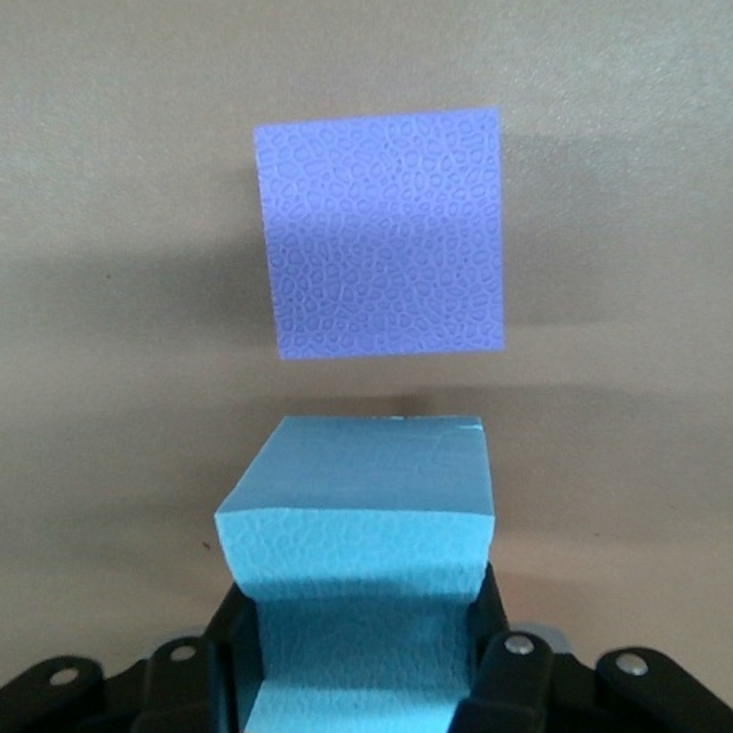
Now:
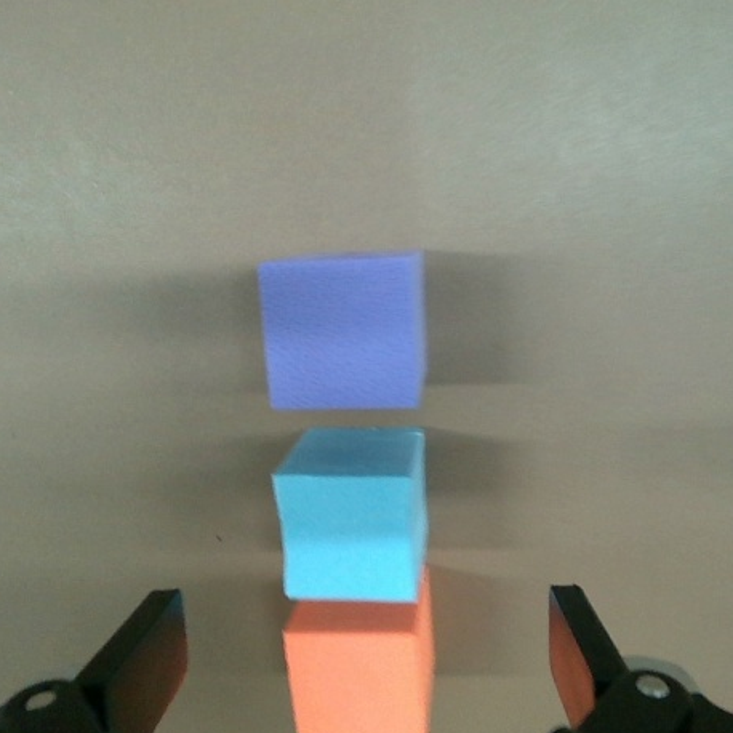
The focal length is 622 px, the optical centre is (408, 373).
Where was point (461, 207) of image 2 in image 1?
[545, 70]
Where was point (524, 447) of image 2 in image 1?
[623, 408]
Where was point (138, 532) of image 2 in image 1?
[104, 537]
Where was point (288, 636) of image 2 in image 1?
hidden
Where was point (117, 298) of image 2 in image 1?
[61, 218]
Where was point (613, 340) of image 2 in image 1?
out of view
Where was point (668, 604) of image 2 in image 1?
out of view
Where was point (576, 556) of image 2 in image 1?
[687, 550]
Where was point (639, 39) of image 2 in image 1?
out of view
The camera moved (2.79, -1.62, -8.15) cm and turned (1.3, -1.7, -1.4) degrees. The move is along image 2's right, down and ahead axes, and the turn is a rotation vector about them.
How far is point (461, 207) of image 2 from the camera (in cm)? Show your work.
In image 1: (545, 70)
Lens distortion: small
With the camera's turn undone = (545, 70) rotated by (-1.3, 1.7, 1.4) degrees = (570, 89)
Disparity in y = 89 - 207 = -118 px
Pixels from centre = 89 - 373 = -284 px
Depth = (focal length · move down - pixels from centre · move ahead) / disparity = (622 · (-1.62) - (-284) · (-8.15)) / (-118) = (-1007.64 - 2314.6) / (-118) = -3322.24 / (-118) = 28.2 cm
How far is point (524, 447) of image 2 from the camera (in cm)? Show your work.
In image 1: (623, 408)
Lens distortion: small
With the camera's turn undone = (623, 408) rotated by (-1.3, 1.7, 1.4) degrees = (643, 428)
Disparity in x = 643 - 524 = 119 px
Pixels from centre = 643 - 408 = 235 px
Depth = (focal length · move right - pixels from centre · move ahead) / disparity = (622 · 2.79 - 235 · (-8.15)) / 119 = (1735.38 - (-1915.25)) / 119 = 3650.63 / 119 = 30.7 cm
